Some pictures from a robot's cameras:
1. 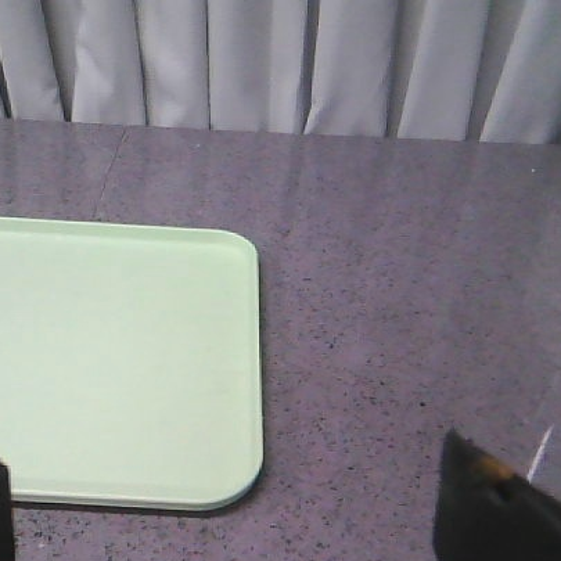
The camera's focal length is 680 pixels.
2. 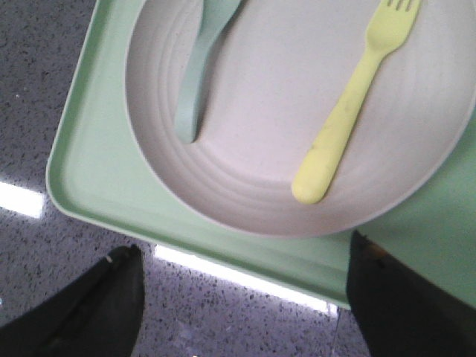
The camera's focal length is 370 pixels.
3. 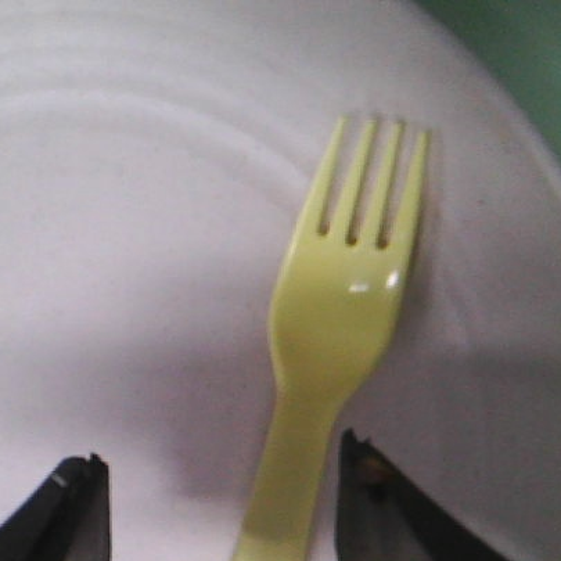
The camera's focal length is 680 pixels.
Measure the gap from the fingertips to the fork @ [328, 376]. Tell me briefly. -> Close to 4.1 centimeters.
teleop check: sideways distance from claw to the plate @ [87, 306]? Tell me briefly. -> It comes to 3.1 centimeters left.
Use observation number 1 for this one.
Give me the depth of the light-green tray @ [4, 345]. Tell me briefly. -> I'd say 43.4 centimeters.
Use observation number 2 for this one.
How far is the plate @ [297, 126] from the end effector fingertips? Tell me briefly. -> The fingertips are 15.6 centimeters from the plate @ [297, 126].
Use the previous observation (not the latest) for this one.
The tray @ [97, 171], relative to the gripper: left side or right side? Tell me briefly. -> I'd say left.
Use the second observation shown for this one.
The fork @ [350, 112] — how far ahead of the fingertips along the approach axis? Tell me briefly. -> Roughly 13.7 centimeters ahead of the tips.
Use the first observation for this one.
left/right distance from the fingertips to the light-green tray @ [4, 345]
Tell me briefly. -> Estimate: 13.3 centimeters left.
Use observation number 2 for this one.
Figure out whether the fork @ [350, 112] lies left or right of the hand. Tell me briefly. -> right
